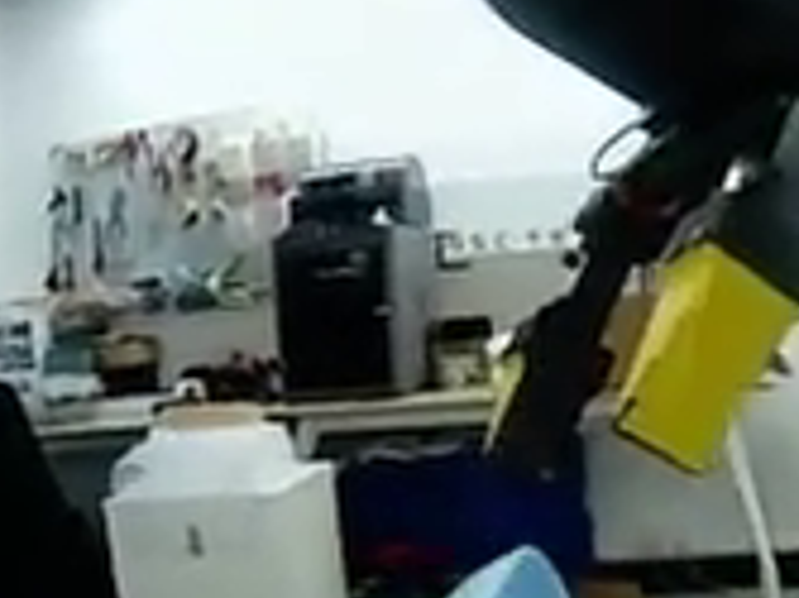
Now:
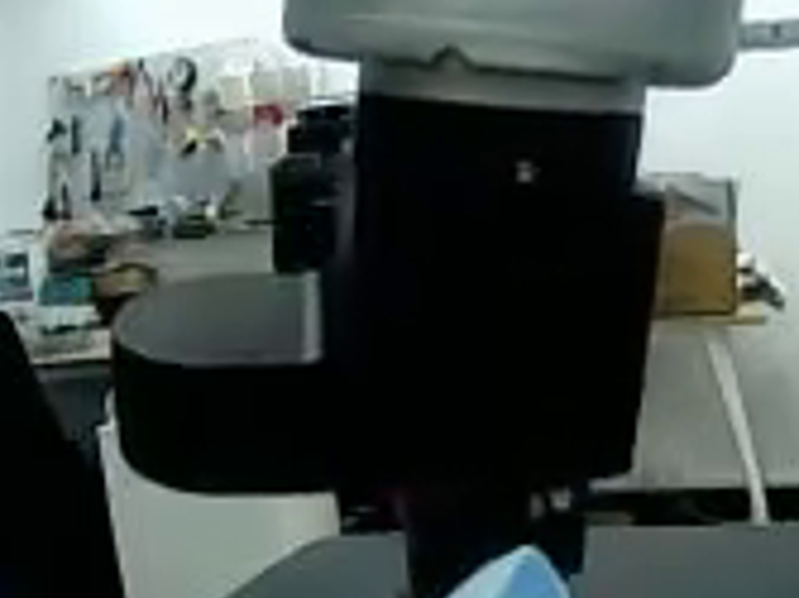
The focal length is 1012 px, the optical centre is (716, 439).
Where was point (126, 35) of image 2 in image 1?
[128, 105]
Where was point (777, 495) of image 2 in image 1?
[786, 560]
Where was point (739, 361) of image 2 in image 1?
[746, 429]
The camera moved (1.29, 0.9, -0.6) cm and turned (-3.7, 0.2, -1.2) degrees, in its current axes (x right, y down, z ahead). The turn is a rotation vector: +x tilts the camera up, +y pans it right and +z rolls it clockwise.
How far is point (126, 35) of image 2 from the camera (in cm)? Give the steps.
In image 1: (128, 105)
Lens distortion: too large to triangulate
Depth by eye: about 293.4 cm
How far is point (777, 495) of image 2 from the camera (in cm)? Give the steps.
In image 1: (786, 560)
Lens distortion: small
Corrected for the turn = (786, 560) rotated by (3.7, -0.2, 1.2) degrees = (780, 496)
Shift in x = 780 - 777 = 3 px, too small to triangulate
Depth by eye: about 315.6 cm
